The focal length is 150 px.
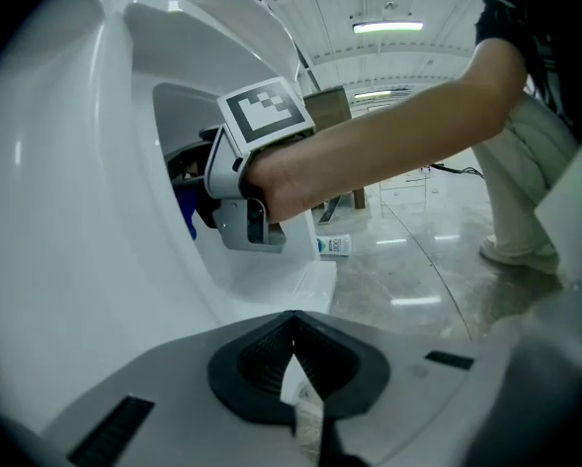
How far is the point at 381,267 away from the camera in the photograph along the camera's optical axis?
35.8 cm

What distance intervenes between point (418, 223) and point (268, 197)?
671 mm

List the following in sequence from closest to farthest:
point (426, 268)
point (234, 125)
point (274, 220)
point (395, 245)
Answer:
point (234, 125)
point (274, 220)
point (426, 268)
point (395, 245)

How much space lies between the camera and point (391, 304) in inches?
9.74

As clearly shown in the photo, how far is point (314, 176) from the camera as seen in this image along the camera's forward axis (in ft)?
0.359

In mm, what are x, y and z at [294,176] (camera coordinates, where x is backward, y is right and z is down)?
(-112, 3, -44)

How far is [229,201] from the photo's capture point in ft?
0.411

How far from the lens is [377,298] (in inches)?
10.71

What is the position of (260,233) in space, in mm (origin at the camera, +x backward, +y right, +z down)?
(-142, -30, -1)

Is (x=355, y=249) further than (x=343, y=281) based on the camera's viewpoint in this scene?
Yes

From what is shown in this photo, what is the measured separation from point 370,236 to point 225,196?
0.549 meters

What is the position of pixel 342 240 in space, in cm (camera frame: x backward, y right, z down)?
(-45.6, 16.2, 2.3)

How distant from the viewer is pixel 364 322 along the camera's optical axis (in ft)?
0.757

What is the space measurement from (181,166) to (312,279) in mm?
288

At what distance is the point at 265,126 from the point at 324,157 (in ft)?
0.170

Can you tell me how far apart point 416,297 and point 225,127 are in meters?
0.401

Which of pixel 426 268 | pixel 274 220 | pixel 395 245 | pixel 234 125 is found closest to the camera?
pixel 234 125

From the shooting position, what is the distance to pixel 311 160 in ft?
0.343

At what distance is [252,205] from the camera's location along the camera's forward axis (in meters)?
0.136

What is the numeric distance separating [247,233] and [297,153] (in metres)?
0.080

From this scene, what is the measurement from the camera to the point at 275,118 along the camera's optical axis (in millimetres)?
100

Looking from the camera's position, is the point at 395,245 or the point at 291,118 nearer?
the point at 291,118
